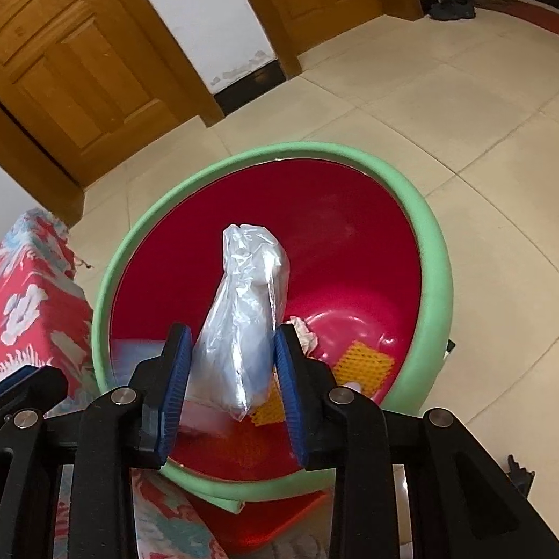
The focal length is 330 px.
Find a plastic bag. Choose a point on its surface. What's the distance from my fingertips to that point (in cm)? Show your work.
Where the fingertips would meet: pixel (237, 339), depth: about 12.9 cm
Plastic bag: pixel (231, 358), depth: about 11.3 cm
Ahead = object depth - fingertip depth = 11.3 - 12.9 = -1.6 cm
Right of the fingertips: about -0.2 cm
Down from the fingertips: about 0.2 cm
Total distance = sqrt(ahead^2 + right^2 + down^2) = sqrt((-1.6)^2 + (-0.2)^2 + 0.2^2) = 1.6 cm
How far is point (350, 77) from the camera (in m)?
1.233
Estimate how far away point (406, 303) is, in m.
0.302
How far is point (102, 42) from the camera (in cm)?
125.0
